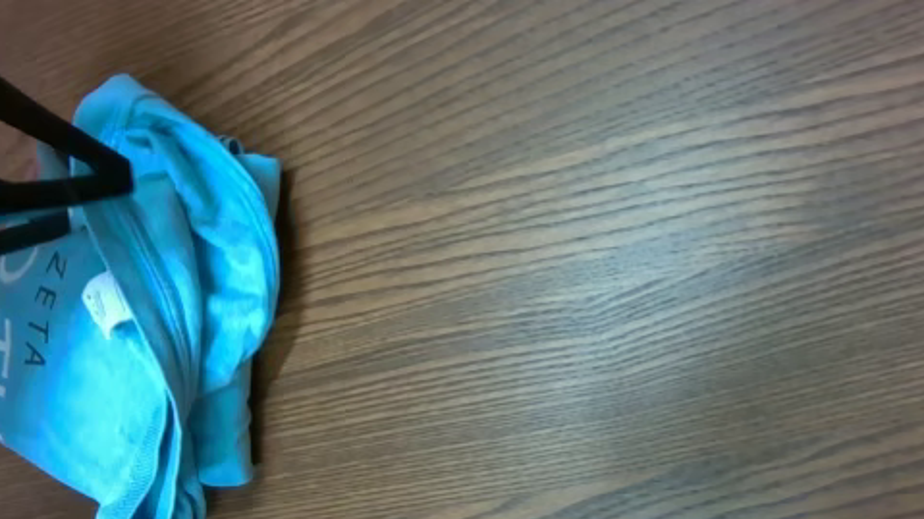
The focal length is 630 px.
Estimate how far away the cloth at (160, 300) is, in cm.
32.5
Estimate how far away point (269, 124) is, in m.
0.35
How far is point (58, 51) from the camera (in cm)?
38.1
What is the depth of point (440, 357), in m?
0.33
